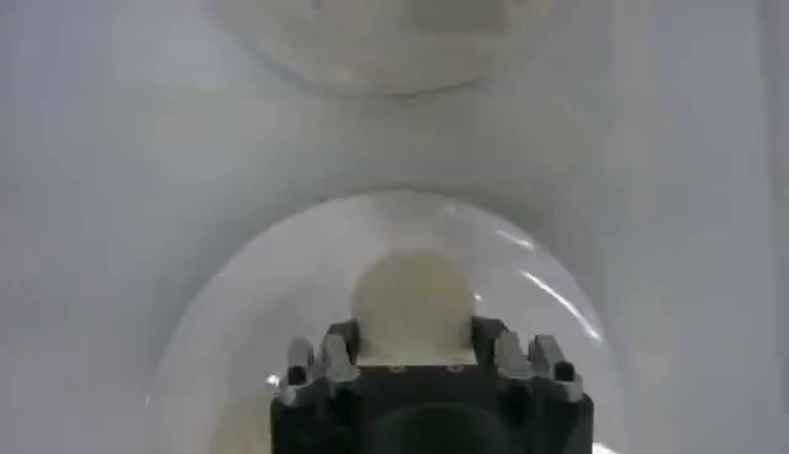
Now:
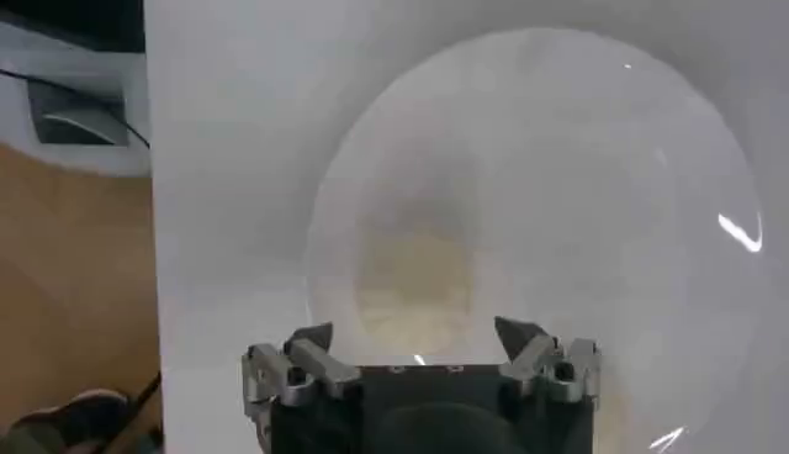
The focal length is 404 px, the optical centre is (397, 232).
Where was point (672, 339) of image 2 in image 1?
out of view
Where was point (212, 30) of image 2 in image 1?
[63, 189]
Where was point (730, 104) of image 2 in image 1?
[579, 247]
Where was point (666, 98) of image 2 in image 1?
[513, 250]
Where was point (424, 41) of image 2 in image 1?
[283, 197]
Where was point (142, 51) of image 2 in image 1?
hidden
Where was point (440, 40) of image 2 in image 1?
[299, 195]
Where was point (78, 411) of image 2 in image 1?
out of view
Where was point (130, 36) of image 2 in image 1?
hidden
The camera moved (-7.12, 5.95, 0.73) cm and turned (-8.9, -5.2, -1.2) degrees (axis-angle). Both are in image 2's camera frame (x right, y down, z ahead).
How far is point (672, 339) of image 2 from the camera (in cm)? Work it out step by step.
Same point in image 1: out of view, so can't triangulate
Estimated depth ≈ 29.2 cm
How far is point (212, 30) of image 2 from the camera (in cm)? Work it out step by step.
Same point in image 1: (63, 189)
Lens distortion: small
With the camera's turn undone = (63, 189) rotated by (8.9, 5.2, 1.2) degrees = (114, 123)
Parallax in x = 114 − 212 = -98 px
Pixels from centre = 114 − 397 = -283 px
Depth = (focal length × move right − pixels from centre × move ahead) / parallax = (404 × (-7.12) − (-283) × 0.73) / (-98) = (-2876.48 − (-206.59)) / (-98) = -2669.89 / (-98) = 27.2 cm
